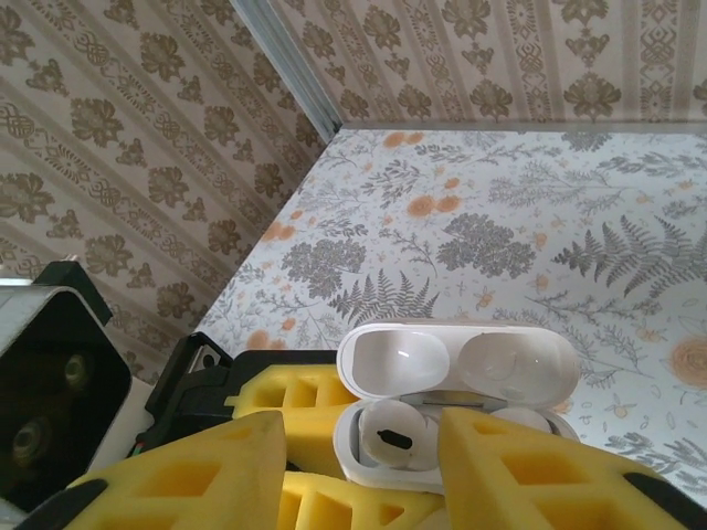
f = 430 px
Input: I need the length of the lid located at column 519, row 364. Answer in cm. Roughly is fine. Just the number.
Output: 6
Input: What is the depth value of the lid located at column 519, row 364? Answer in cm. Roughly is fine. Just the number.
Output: 11
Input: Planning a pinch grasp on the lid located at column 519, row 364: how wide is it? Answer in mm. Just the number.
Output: 17
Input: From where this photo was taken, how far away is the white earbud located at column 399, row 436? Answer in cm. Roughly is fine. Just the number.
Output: 10
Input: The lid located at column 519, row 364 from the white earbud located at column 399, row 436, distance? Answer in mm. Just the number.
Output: 35
